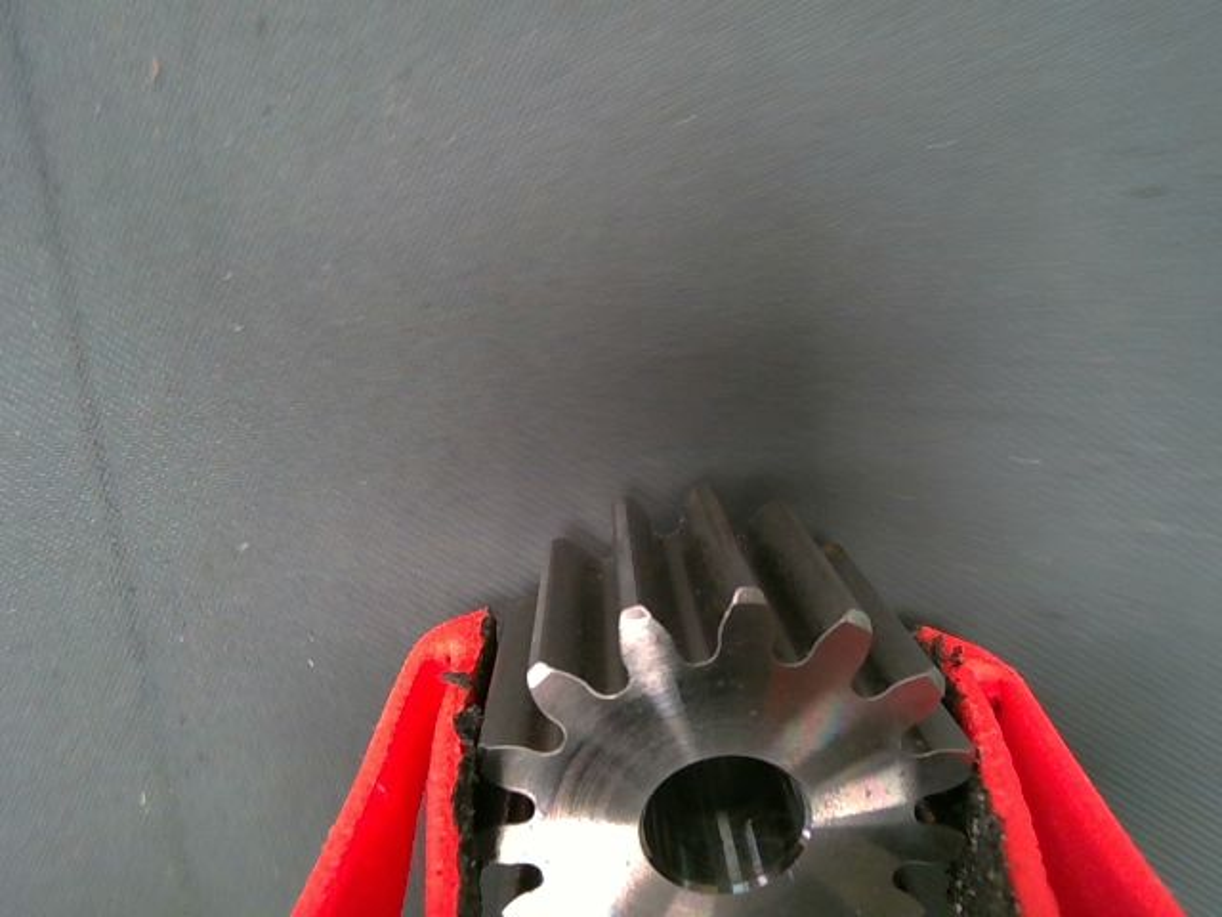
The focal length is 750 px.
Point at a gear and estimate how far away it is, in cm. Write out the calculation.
Location: (722, 734)
Endpoints: (489, 702), (940, 702)
Apparent size = 940 - 489 = 451 px
Actual size ≈ 4.4 cm
Depth = focal length · actual size / apparent size = 750 · 4.4 / 451 = 7.3 cm
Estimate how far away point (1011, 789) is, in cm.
6.9
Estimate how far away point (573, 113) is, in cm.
9.8
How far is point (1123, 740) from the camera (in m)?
0.12
